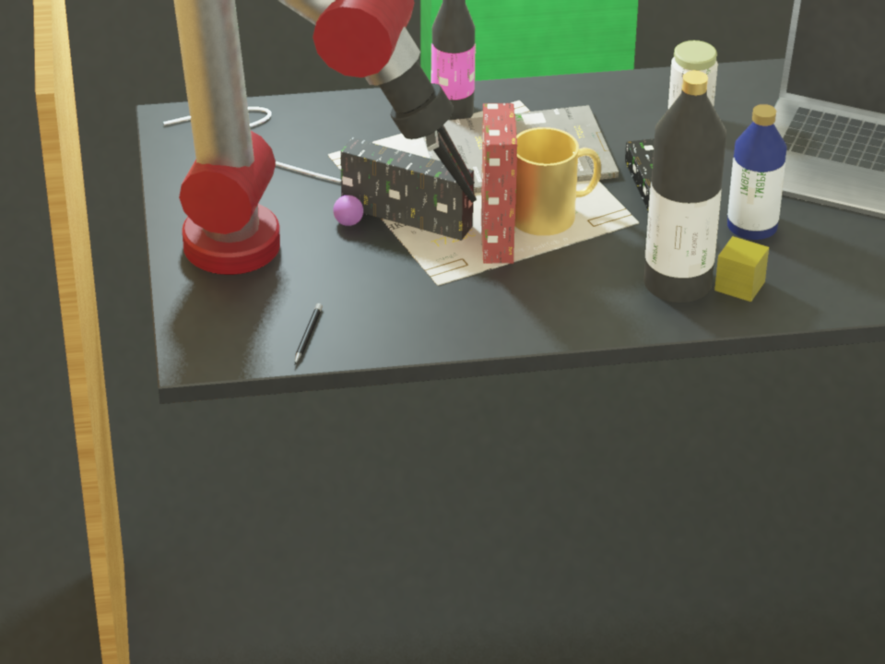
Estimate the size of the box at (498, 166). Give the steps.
Physical size ≈ 20.8 cm
Edge pixels: (497, 263), (500, 104)
Apparent size = √((500 − 497)² + (263 − 104)²) = 159 px
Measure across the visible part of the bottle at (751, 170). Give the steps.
Physical size ≈ 6.4 cm
Edge pixels: (733, 169), (782, 174)
Apparent size = √((782 − 733)² + (174 − 169)²) = 49 px
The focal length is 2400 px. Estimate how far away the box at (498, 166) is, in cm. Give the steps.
Depth = focal length × physical size / apparent size = 2400 × 20.8 / 159 = 314.0 cm
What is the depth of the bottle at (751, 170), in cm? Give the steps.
Depth = focal length × physical size / apparent size = 2400 × 6.4 / 49 = 313.5 cm
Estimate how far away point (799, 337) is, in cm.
301.7
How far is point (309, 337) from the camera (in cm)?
298.8
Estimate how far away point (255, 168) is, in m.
3.050
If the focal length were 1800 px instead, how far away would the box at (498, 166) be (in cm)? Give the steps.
Depth = focal length × physical size / apparent size = 1800 × 20.8 / 159 = 235.5 cm
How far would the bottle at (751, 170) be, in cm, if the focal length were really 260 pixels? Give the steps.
Depth = focal length × physical size / apparent size = 260 × 6.4 / 49 = 34.0 cm
